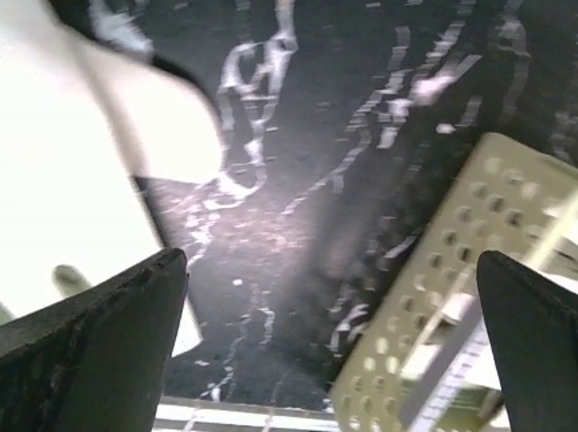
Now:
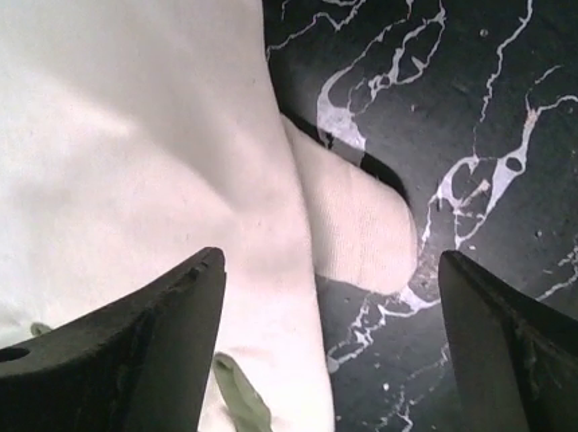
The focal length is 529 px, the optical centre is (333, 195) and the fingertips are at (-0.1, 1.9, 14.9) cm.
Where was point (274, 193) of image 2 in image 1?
[72, 104]
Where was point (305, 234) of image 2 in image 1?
[112, 140]
